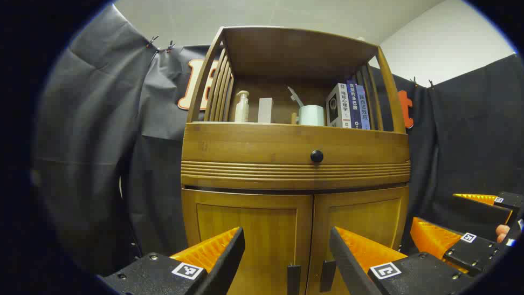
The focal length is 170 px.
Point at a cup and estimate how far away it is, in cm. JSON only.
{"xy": [311, 112], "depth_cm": 52.2}
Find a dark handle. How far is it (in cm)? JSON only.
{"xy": [294, 268], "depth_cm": 30.5}
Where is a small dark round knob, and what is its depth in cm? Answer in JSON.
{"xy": [316, 157], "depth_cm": 33.2}
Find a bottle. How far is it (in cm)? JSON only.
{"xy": [241, 107], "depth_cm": 59.9}
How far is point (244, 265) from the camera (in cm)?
31.1
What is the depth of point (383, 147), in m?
0.363
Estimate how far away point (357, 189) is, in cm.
34.8
